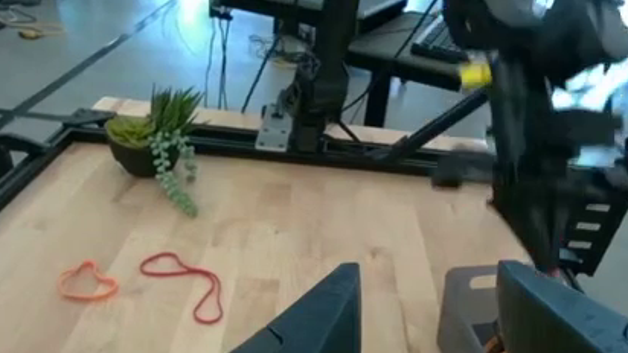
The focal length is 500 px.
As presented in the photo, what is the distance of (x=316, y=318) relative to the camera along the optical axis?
0.077m

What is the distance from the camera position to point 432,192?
2.566ft

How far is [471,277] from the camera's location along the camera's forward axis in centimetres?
49.8

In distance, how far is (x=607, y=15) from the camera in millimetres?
373

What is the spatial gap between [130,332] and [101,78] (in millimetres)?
3004

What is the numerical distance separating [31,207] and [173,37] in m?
3.590

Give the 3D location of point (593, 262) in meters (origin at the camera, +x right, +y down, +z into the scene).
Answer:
(0.535, 0.165, 0.878)

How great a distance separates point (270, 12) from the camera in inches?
51.44

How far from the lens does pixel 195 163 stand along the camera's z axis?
2.521 feet

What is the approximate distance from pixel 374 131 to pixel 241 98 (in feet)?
7.140

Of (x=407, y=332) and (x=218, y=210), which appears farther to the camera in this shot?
(x=218, y=210)

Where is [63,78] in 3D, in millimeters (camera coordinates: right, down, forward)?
(-1456, -575, 3125)

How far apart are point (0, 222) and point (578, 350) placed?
69.3 cm

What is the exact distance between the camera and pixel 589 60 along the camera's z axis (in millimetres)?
367

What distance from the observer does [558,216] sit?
1.310 feet

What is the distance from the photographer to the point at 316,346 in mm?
67

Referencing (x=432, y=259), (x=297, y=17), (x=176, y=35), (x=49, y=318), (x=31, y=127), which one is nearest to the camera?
(x=49, y=318)

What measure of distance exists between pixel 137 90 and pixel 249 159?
8.194ft

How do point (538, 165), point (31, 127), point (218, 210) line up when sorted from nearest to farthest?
point (538, 165), point (218, 210), point (31, 127)

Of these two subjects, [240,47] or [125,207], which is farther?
[240,47]

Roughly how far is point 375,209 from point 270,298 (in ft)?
0.781

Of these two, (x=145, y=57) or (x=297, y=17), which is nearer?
(x=297, y=17)

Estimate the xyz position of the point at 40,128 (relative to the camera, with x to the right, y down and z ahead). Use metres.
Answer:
(-1.310, -0.229, 2.581)
